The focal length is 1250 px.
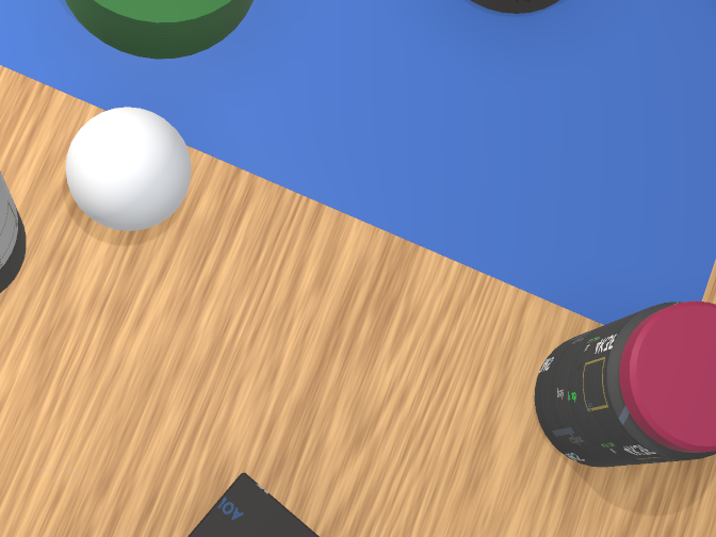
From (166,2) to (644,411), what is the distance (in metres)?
0.279

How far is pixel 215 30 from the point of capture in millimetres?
603

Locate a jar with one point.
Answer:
(655, 387)

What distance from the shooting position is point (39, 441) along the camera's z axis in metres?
0.575

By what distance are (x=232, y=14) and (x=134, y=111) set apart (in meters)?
0.074

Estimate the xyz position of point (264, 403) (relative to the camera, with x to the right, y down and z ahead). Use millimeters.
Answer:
(-44, 64, 595)

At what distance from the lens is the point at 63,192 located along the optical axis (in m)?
0.598

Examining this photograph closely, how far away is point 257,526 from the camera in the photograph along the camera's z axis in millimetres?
556

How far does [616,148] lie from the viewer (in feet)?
2.127

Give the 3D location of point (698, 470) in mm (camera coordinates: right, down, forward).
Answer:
(170, 101, 624)

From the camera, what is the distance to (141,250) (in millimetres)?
599

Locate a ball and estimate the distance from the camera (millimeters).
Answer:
(128,168), 548 millimeters

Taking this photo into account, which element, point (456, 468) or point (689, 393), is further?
point (456, 468)

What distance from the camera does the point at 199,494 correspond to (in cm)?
58.2

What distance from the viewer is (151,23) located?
57.2cm

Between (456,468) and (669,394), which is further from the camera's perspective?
(456,468)

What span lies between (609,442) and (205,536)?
181 millimetres

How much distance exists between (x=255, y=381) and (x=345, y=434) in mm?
50
